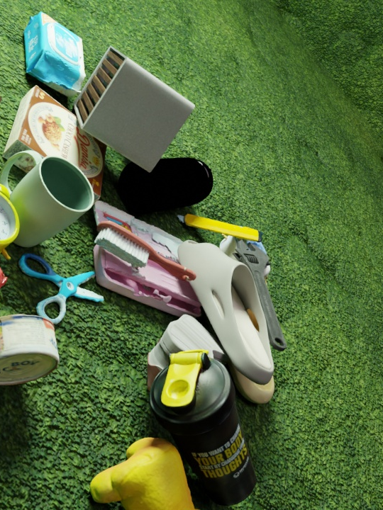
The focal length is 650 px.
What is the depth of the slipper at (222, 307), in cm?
95.8
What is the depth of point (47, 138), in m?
0.936
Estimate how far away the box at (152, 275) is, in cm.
97.8
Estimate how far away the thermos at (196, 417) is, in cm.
76.4
